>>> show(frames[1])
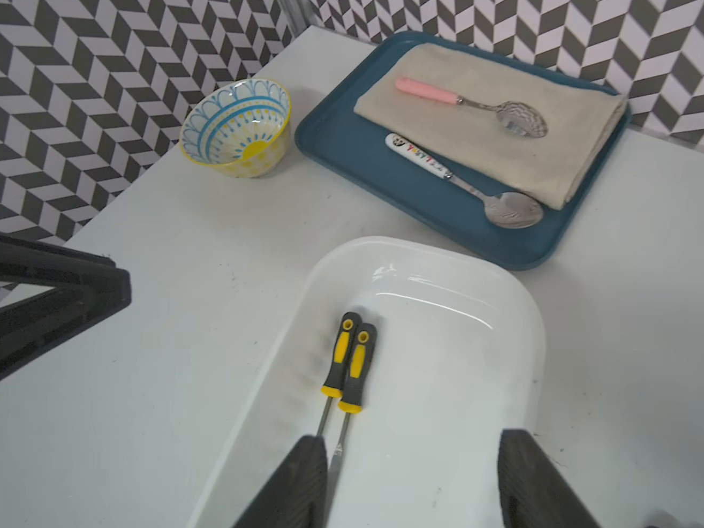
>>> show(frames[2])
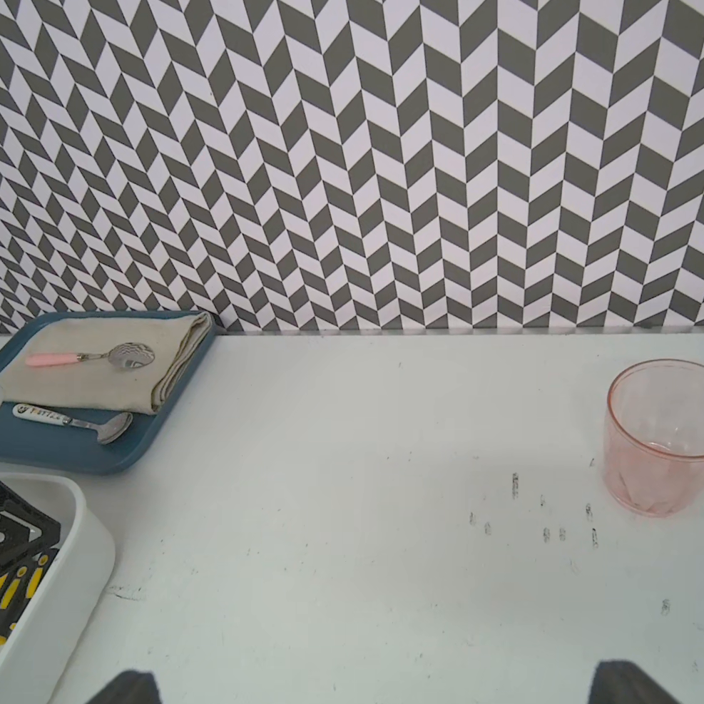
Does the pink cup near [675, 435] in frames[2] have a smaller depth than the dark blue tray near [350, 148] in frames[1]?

yes

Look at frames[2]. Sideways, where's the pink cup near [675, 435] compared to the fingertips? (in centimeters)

right 22.3 cm

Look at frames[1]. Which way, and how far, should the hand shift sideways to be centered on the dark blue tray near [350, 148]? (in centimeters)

left 4.3 cm

